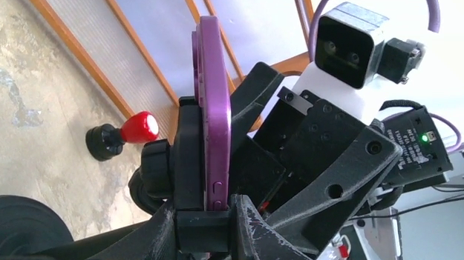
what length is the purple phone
7.2 cm
